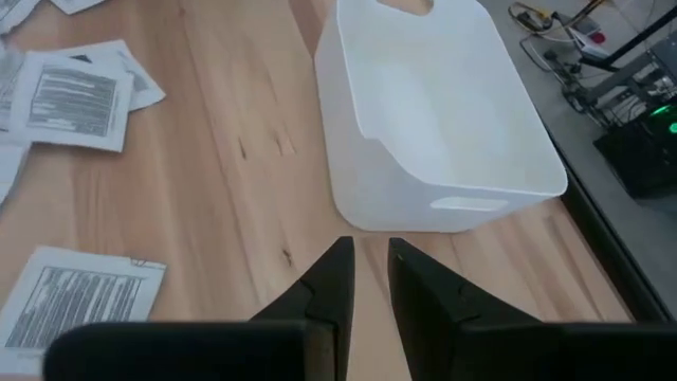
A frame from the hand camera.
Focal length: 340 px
[INFO] lens-to-surface at <435, 197> distance (millimetres): 188
[INFO] lens-to-surface at <574, 259> distance (millimetres): 311
[INFO] lens-to-white rectangular plastic tray at pixel <439, 116> distance (millimetres): 319
[INFO] lens-to-surface at <563, 28> distance (millimetres): 2732
[INFO] lens-to-surface at <384, 344> distance (millimetres): 204
[INFO] lens-to-surface at <183, 18> distance (millimetres): 256
[INFO] depth to the surface at <81, 74> (millimetres): 204
